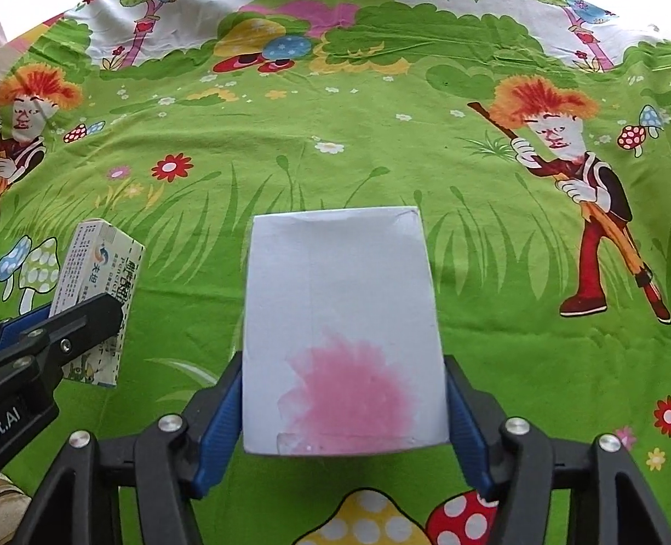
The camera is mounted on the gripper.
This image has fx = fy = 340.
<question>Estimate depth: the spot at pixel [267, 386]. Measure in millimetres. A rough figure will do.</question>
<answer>101 millimetres.</answer>
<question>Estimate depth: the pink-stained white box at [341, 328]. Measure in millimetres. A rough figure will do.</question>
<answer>108 millimetres.</answer>
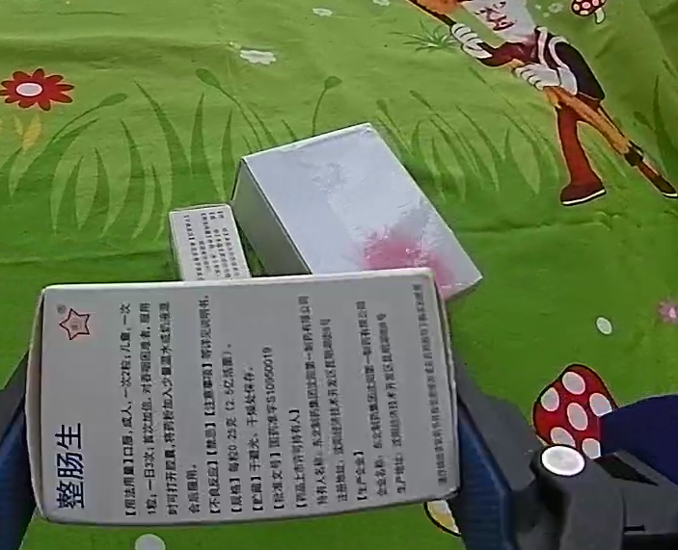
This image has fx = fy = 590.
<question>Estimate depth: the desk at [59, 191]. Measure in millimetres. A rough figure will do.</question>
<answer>238 millimetres.</answer>
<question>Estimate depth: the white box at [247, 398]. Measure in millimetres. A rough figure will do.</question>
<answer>87 millimetres.</answer>
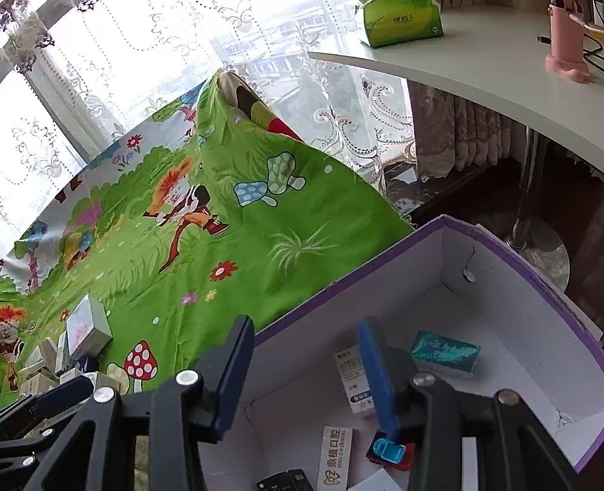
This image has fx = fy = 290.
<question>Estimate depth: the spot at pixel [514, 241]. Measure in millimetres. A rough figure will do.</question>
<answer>702 millimetres.</answer>
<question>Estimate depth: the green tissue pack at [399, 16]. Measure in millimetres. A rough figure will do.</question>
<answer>333 millimetres.</answer>
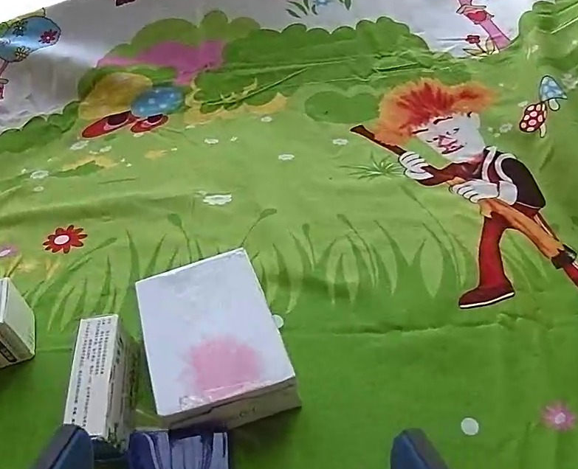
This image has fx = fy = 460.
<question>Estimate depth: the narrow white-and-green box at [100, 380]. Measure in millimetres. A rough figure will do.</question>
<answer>200 millimetres.</answer>
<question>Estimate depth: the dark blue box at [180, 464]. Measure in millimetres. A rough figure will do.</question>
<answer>176 millimetres.</answer>
